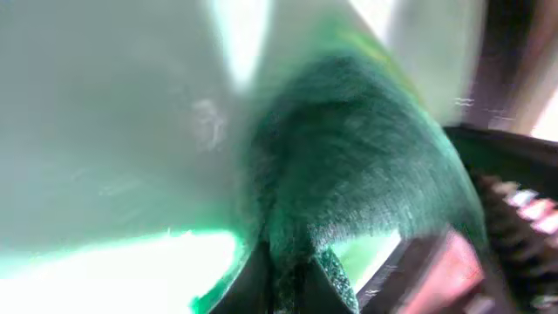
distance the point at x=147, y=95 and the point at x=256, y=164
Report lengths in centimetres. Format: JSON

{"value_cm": 4.2}

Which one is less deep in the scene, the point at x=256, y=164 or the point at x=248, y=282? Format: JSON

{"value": "point at x=248, y=282"}

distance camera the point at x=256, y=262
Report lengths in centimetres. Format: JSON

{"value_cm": 7.6}

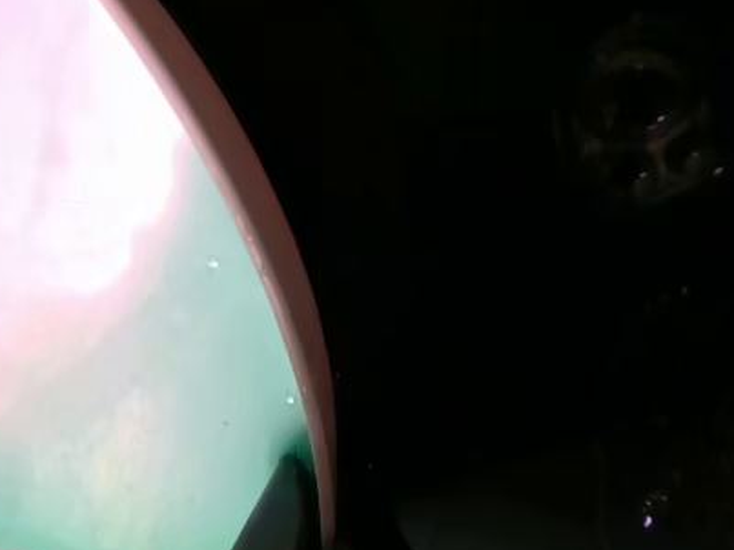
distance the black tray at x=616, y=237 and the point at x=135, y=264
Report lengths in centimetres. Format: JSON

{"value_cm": 6.8}

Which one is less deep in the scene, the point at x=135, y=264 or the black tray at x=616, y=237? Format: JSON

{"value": "black tray at x=616, y=237"}

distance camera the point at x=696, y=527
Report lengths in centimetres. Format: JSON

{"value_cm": 8.2}

